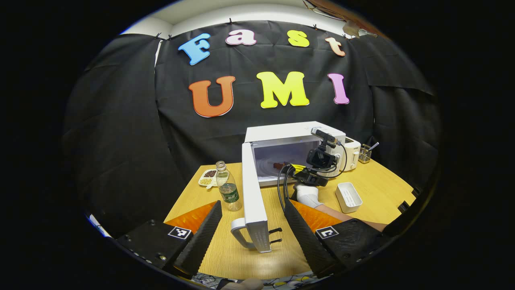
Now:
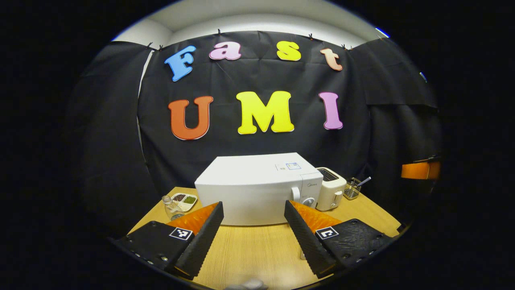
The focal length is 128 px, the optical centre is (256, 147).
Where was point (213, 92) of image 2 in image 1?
[234, 73]
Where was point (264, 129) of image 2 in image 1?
[284, 103]
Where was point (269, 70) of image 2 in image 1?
[283, 54]
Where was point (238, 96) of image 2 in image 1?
[258, 75]
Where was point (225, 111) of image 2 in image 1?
[247, 89]
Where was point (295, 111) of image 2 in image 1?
[309, 88]
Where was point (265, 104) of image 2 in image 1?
[283, 83]
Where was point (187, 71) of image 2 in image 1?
[205, 55]
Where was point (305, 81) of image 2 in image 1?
[315, 64]
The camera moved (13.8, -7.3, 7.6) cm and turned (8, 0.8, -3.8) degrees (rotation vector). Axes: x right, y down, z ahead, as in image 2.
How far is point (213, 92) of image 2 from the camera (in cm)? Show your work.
In image 1: (234, 73)
Lens distortion: too large to triangulate
Estimated depth ≈ 66.8 cm
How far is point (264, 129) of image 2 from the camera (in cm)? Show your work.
In image 1: (284, 103)
Lens distortion: too large to triangulate
Estimated depth ≈ 73.5 cm
